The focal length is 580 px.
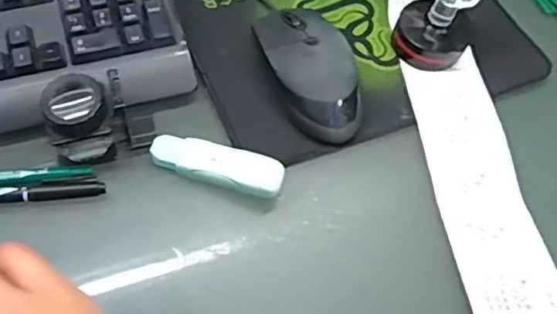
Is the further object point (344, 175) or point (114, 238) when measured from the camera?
point (344, 175)

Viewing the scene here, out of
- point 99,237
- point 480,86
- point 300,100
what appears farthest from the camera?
point 480,86

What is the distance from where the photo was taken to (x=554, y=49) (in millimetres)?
498

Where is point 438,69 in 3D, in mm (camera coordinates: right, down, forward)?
(117, -65, 456)

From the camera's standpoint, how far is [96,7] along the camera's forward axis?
40.8 centimetres

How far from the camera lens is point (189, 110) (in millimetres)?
417

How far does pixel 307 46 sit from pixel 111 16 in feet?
0.465

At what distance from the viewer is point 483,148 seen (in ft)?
1.410

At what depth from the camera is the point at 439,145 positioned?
16.77 inches

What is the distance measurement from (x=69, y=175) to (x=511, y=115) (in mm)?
357

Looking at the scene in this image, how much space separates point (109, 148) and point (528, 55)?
12.60 inches

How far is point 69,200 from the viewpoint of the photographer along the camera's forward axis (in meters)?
0.366

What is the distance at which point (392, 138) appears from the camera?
425 millimetres

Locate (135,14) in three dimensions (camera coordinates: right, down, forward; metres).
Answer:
(-0.104, -0.104, 0.412)

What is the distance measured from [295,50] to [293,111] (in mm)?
42

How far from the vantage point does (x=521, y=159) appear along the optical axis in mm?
509

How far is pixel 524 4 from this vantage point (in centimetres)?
51.3

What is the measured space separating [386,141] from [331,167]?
0.044 meters

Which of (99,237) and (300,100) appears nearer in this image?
(99,237)

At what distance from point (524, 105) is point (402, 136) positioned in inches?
5.48

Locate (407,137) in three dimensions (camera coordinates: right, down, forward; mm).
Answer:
(88, -14, 427)

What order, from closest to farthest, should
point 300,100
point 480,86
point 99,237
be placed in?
point 99,237 < point 300,100 < point 480,86

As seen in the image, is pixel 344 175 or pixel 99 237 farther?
pixel 344 175
